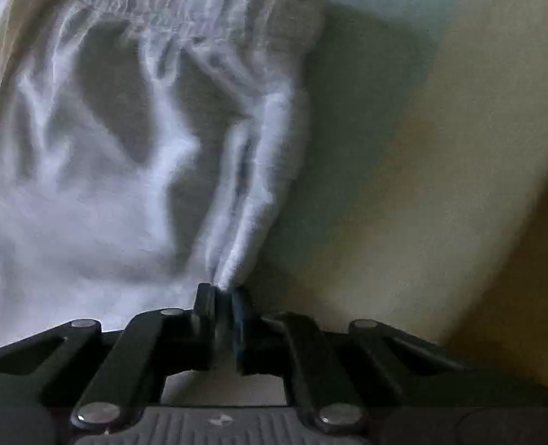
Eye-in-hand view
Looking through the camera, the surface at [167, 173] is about 15.4 cm away.
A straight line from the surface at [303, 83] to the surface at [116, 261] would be 10.6 cm long.
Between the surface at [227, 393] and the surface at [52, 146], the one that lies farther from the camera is the surface at [52, 146].
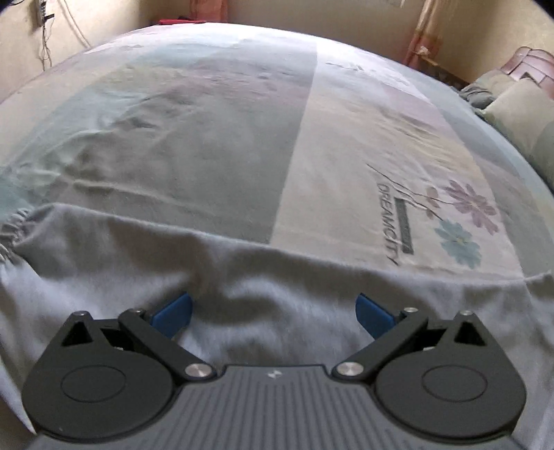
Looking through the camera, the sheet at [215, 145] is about 24.8 cm away.
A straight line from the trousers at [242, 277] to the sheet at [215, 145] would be 15.3 cm long.
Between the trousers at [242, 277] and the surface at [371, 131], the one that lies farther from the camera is the surface at [371, 131].
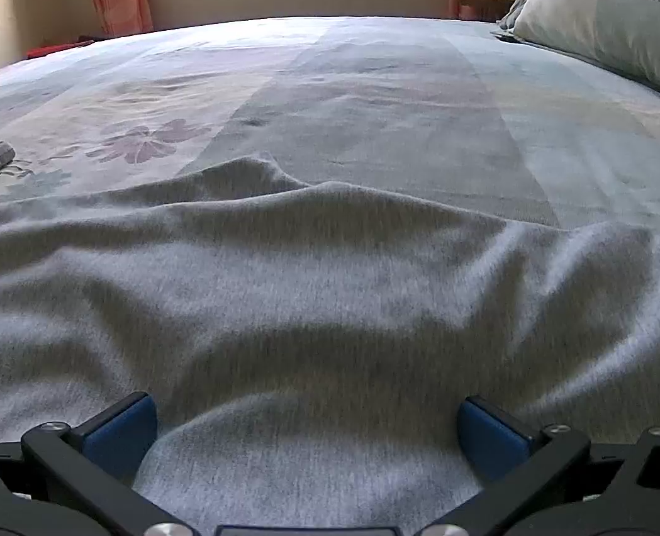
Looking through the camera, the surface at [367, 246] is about 19.4 cm away.
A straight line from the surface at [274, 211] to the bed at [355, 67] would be 39.0 cm long.
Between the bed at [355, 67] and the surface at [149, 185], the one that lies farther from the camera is the bed at [355, 67].
